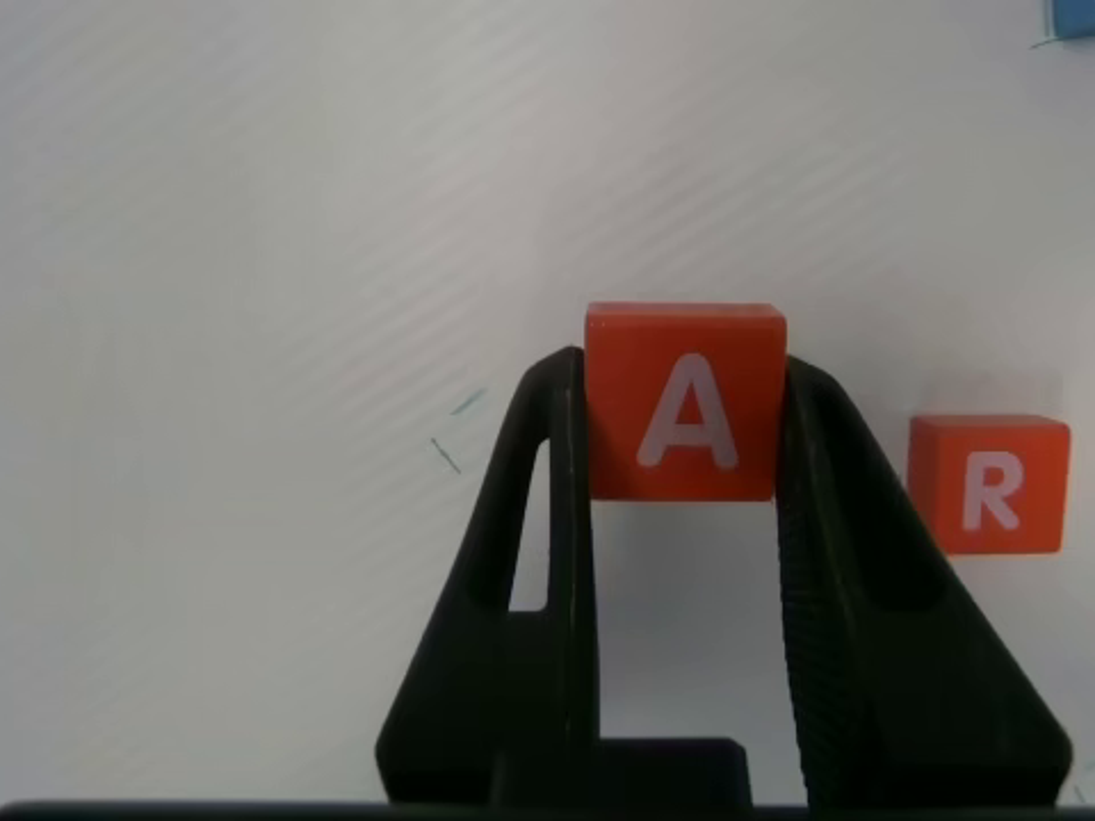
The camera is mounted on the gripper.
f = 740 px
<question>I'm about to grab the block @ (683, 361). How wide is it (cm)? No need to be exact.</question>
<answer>Roughly 3 cm.</answer>
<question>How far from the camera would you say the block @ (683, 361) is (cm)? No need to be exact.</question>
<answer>Roughly 11 cm.</answer>
